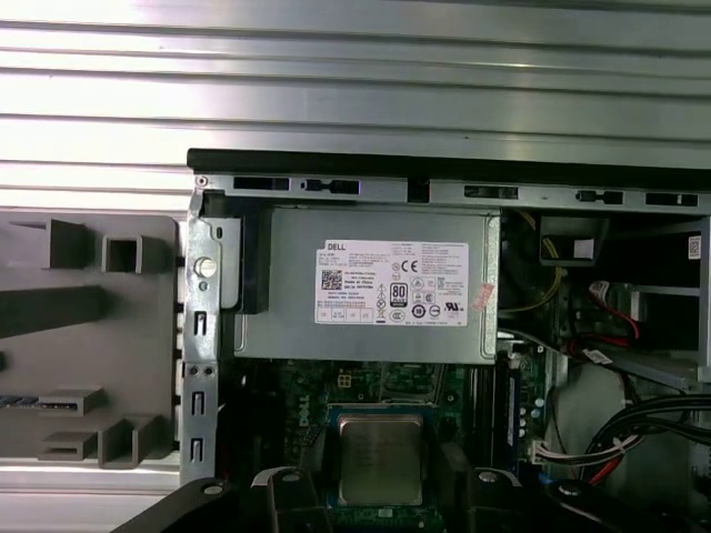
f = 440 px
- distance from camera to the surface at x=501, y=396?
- 359 mm.
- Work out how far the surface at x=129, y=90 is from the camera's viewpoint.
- 379 mm.
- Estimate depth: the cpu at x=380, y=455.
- 152 mm.
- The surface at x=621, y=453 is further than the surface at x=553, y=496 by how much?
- 210 mm.
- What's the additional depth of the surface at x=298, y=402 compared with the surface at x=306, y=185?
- 152 mm.
